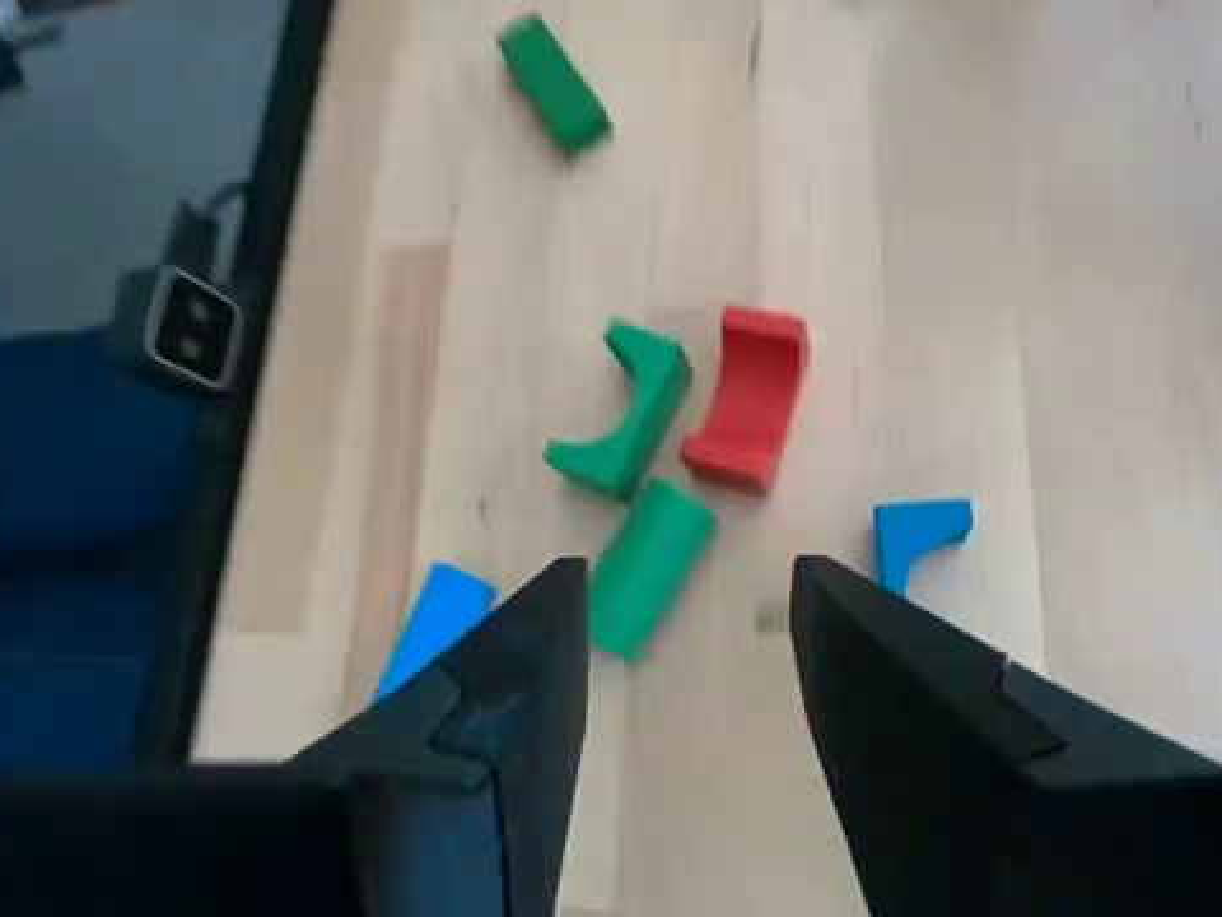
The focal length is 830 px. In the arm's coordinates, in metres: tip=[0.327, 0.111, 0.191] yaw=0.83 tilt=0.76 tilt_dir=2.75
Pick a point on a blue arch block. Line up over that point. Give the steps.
Blue arch block: at (920, 526)
Where the gripper would land: (827, 691)
Gap right in the picture ~ 0.035 m
Gap up in the picture ~ 0.047 m
Picture right, in the arm's axes = (cos(yaw), sin(yaw)) = (cos(0.83), sin(0.83)) = (0.675, 0.738)
Picture up, in the arm's axes = (-sin(yaw), cos(yaw)) = (-0.738, 0.675)
Move = gap right * picture right + gap up * picture up = 0.035 * (0.675, 0.738) + 0.047 * (-0.738, 0.675) = (-0.011, 0.058) m
New position = tip + move = (0.327, 0.111) + (-0.011, 0.058) = (0.316, 0.169) m
Length of the move = sqrt((-0.011)**2 + 0.058**2) = 0.059 m
Lined up to begin with (within 0.02 m)? 0.059 >= 0.02, so no
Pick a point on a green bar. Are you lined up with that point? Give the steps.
Green bar: at (568, 110)
Where the gripper would land: (827, 691)
Gap right in the picture ~ -0.088 m
Gap up in the picture ~ 0.245 m
Picture right, in the arm's axes = (cos(yaw), sin(yaw)) = (cos(0.83), sin(0.83)) = (0.675, 0.738)
Picture up, in the arm's axes = (-sin(yaw), cos(yaw)) = (-0.738, 0.675)
Move = gap right * picture right + gap up * picture up = -0.088 * (0.675, 0.738) + 0.245 * (-0.738, 0.675) = (-0.240, 0.100) m
New position = tip + move = (0.327, 0.111) + (-0.240, 0.100) = (0.087, 0.211) m
Length of the move = sqrt((-0.240)**2 + 0.100**2) = 0.260 m
Lined up (within 0.02 m)? 0.260 >= 0.02, so no
